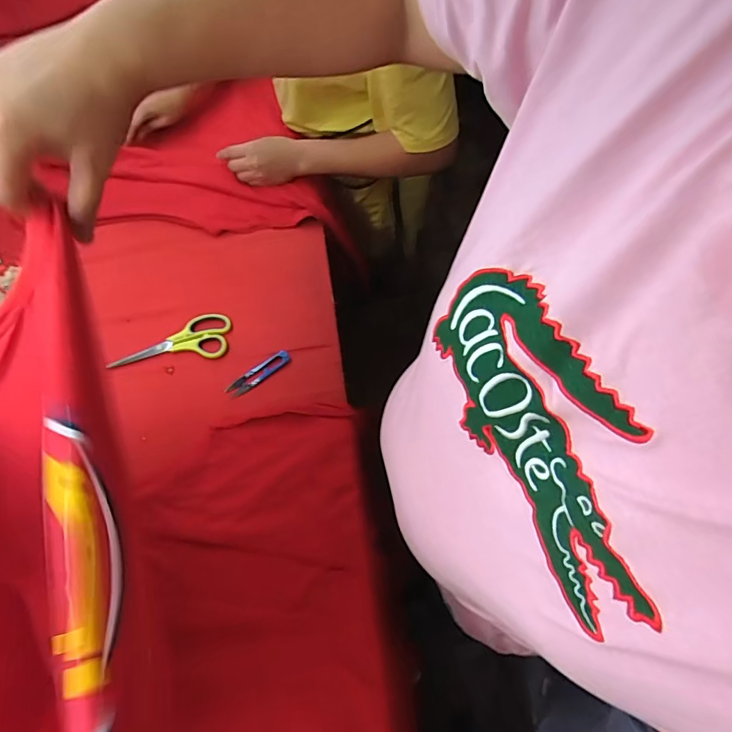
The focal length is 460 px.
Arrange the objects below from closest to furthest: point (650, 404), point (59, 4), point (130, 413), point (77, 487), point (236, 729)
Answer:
point (650, 404), point (77, 487), point (236, 729), point (130, 413), point (59, 4)

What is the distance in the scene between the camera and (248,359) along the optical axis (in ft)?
2.260

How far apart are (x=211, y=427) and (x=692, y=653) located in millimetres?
571

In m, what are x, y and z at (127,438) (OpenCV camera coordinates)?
(-0.336, 0.102, 0.643)

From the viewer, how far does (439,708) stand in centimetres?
102.1

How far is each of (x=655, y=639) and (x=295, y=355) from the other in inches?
21.98

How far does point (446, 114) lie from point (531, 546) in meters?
0.601

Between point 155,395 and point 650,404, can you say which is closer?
point 650,404

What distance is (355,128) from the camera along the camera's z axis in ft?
2.441

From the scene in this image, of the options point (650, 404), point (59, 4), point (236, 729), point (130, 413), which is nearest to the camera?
point (650, 404)

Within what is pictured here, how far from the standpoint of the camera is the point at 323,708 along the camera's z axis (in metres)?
0.519

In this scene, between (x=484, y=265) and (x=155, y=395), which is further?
(x=155, y=395)

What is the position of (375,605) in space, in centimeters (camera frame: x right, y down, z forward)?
(1.2, 30.0, 57.1)

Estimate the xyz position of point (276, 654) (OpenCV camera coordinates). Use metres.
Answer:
(-0.106, 0.344, 0.543)

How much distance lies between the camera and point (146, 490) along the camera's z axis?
1.999 ft

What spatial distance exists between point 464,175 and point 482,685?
1.553m

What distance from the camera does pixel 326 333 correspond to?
2.311ft

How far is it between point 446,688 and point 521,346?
1.108 m

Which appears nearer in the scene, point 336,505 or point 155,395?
point 336,505

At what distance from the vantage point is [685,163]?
18.6 centimetres

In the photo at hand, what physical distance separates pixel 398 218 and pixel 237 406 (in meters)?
0.556

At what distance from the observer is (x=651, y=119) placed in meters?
0.200

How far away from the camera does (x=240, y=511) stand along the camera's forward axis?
60.5cm
